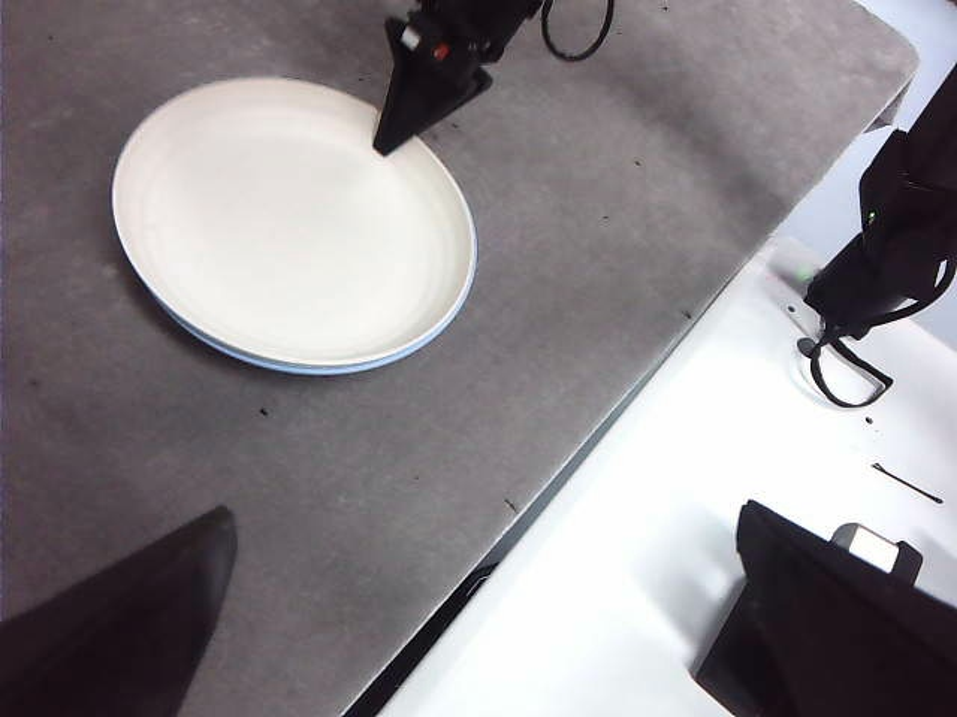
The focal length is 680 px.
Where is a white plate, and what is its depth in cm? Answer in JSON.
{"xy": [307, 253], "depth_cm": 44.7}
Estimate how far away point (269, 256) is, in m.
0.437
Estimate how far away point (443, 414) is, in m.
0.429
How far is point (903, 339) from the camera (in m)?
0.558
